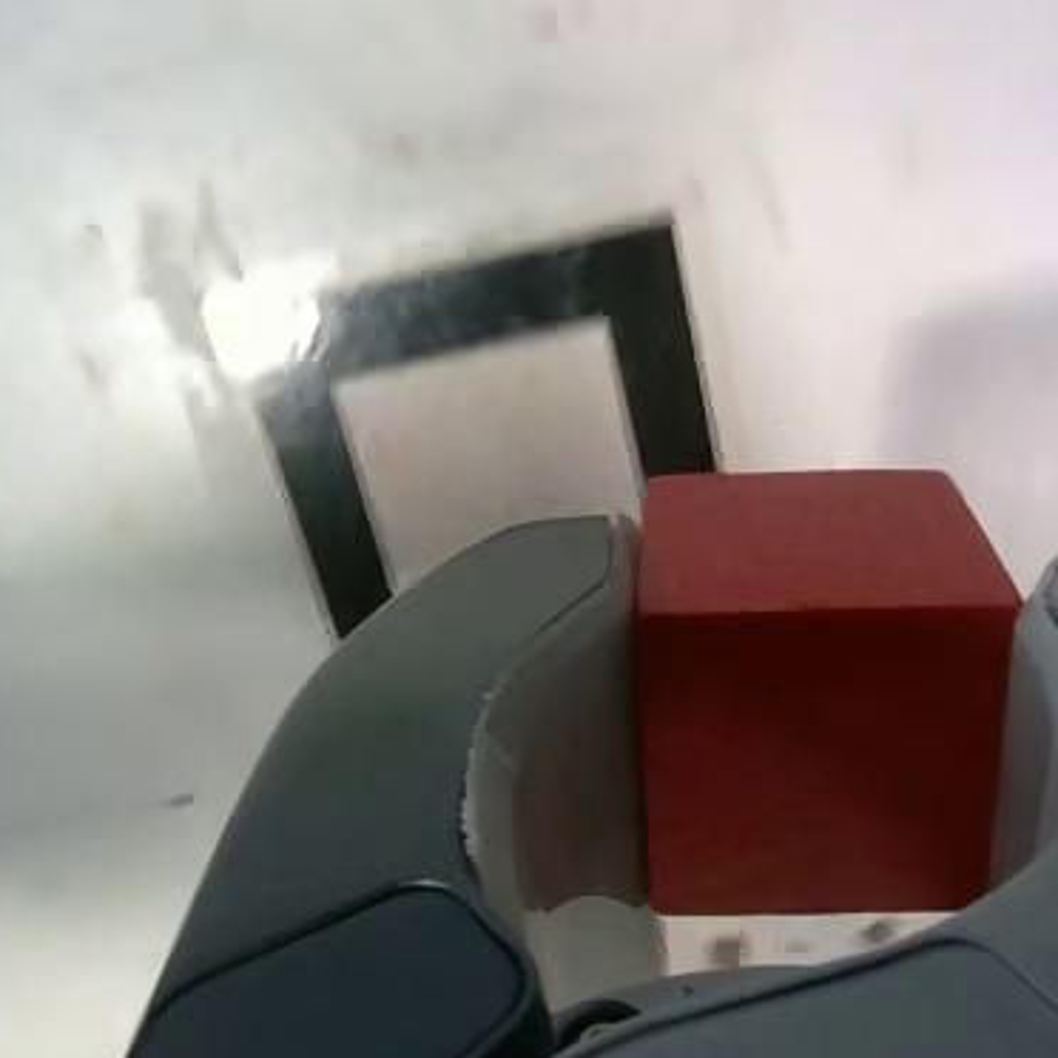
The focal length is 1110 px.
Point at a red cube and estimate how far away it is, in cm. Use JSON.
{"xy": [823, 612], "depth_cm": 10.6}
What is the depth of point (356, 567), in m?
0.257
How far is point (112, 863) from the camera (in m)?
0.290
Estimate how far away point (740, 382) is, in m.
0.240
